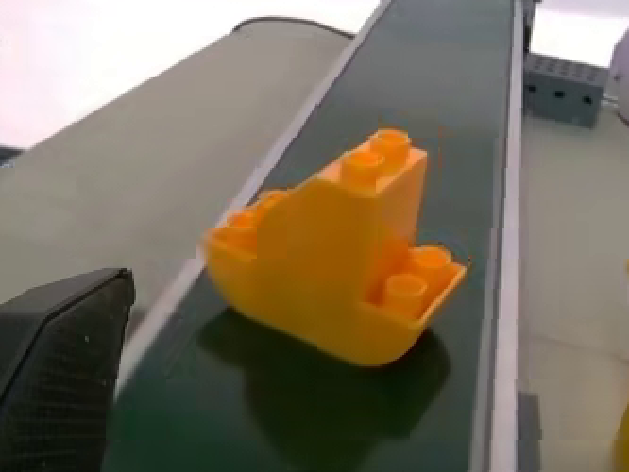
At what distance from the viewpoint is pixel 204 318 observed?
0.606 ft

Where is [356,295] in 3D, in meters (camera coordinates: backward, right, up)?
(-0.171, 0.009, -0.014)

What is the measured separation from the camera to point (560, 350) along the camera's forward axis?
311 mm

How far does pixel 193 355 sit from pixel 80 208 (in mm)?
236

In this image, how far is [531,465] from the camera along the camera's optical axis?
0.157 m

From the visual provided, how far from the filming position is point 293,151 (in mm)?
278

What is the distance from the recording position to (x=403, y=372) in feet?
0.575

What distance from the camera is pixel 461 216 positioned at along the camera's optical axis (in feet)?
0.810

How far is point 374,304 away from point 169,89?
40.9 cm

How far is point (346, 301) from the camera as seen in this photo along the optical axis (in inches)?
6.78

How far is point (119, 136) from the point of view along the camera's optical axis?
1.534 feet

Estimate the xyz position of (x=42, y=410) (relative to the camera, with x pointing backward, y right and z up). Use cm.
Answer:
(-7.3, -2.6, -1.7)

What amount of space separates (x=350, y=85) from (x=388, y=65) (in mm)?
43

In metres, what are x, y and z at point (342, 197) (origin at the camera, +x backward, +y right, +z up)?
(-0.161, 0.006, 0.008)

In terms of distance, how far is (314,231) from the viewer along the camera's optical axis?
16.9 cm

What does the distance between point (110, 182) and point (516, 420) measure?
30.1 cm
